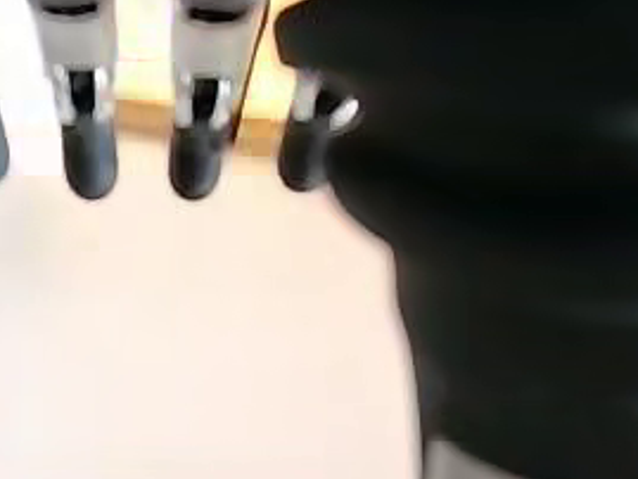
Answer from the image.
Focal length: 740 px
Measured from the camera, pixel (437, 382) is 7 centimetres away.
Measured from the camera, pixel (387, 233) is 7 centimetres away.
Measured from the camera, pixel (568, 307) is 6 centimetres away.
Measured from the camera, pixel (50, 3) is 14 centimetres away.
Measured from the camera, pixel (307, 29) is 7 centimetres away.
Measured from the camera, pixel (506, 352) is 6 centimetres away.
